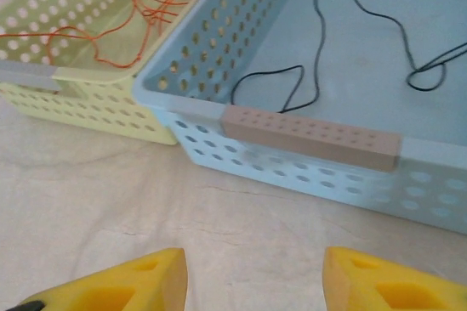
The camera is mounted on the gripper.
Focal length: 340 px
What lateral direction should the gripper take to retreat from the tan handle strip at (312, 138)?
left
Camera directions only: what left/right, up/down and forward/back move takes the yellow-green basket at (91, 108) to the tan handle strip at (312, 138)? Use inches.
right: 5.9 / down: 0.9 / back: 4.6
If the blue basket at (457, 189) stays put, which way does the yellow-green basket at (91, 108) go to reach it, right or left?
right
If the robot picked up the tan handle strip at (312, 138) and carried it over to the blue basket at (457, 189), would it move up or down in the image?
down
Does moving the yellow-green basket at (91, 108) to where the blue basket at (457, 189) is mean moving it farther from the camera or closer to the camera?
closer
